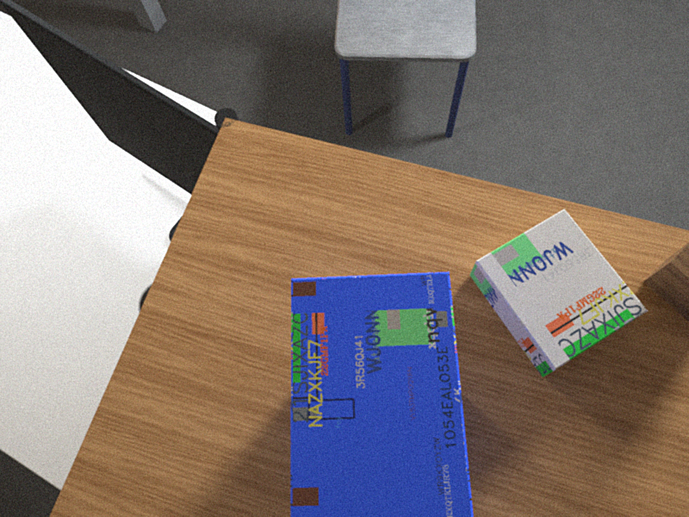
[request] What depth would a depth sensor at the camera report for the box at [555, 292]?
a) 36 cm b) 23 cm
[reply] a
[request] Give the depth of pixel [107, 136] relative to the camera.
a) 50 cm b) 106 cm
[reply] b
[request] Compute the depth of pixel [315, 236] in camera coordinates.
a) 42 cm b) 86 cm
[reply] a
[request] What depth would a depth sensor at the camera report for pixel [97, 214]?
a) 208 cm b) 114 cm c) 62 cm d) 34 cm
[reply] b
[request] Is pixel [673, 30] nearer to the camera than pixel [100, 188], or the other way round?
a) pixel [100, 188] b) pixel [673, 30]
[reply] a
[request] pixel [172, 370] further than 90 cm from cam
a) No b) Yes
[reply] a
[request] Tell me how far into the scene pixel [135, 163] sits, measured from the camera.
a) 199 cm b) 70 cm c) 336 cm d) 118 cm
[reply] d
